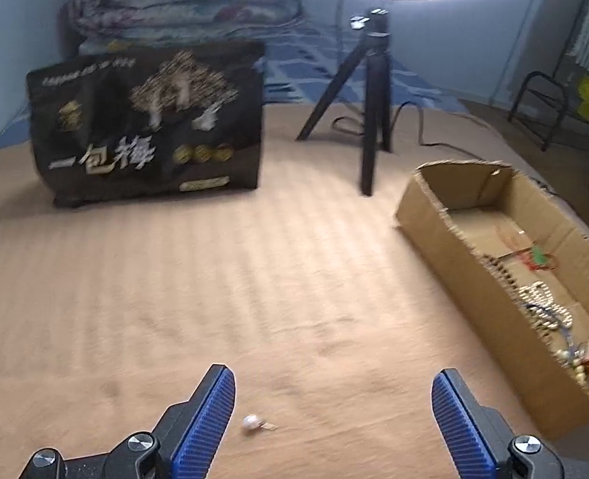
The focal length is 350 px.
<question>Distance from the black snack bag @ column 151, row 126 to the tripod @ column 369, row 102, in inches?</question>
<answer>around 8.6 in</answer>
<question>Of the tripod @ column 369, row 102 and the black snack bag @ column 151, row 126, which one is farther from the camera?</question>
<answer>the tripod</answer>
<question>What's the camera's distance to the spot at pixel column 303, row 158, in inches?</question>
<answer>around 16.4 in</answer>
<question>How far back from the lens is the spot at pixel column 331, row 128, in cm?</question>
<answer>around 48.7 cm</answer>
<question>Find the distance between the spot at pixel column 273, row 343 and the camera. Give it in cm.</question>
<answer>around 23.4 cm</answer>
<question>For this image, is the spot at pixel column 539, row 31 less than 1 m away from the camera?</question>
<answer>no</answer>
